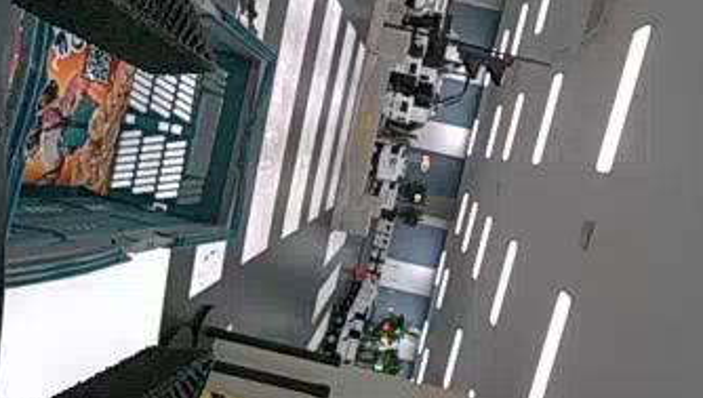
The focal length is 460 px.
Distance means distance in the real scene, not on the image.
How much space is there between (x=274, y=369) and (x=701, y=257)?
2.674 meters

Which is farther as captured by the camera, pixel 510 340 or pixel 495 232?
pixel 495 232

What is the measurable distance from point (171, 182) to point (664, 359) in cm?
293.1

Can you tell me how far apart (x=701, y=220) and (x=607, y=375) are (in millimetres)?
1289

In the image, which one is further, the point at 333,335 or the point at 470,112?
the point at 470,112

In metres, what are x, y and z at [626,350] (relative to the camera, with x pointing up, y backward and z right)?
(-1.009, -2.857, 1.823)

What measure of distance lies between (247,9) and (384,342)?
31.158ft

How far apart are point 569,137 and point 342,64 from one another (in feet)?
8.986

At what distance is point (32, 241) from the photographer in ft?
0.893

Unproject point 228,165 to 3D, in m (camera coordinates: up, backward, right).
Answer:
(0.036, -0.501, -0.130)

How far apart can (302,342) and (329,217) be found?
1.908 metres

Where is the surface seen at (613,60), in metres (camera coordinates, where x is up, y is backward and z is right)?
(1.388, -4.359, 2.605)

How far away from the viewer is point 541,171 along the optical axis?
5949 mm

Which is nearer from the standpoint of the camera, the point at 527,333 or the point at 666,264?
the point at 666,264

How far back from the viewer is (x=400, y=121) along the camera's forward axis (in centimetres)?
963.4

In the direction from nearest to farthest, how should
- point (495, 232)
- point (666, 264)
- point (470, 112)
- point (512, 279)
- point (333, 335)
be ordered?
point (666, 264) < point (512, 279) < point (495, 232) < point (333, 335) < point (470, 112)

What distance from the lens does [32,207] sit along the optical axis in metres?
0.377

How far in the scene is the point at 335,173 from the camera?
612.9 cm

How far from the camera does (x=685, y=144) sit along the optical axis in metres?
2.754

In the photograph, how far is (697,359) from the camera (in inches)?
85.34

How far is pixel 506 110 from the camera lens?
9.573 meters

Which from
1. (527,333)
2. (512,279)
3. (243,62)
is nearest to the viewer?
(243,62)

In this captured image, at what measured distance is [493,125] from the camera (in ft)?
35.207
